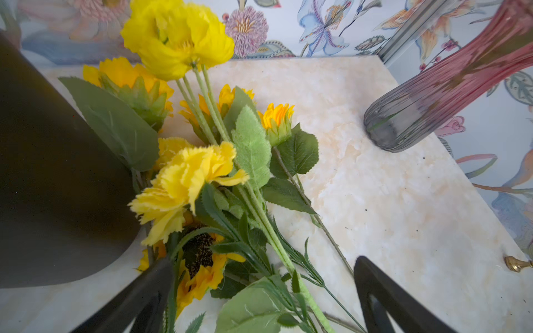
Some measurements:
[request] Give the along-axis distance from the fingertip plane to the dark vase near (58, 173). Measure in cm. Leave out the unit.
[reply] 0.9
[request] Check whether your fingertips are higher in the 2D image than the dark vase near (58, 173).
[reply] no
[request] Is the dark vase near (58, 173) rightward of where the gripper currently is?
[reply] no
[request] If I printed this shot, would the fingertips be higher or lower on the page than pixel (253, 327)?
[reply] higher
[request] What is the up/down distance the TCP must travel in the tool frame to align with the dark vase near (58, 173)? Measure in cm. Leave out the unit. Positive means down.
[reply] -4.7
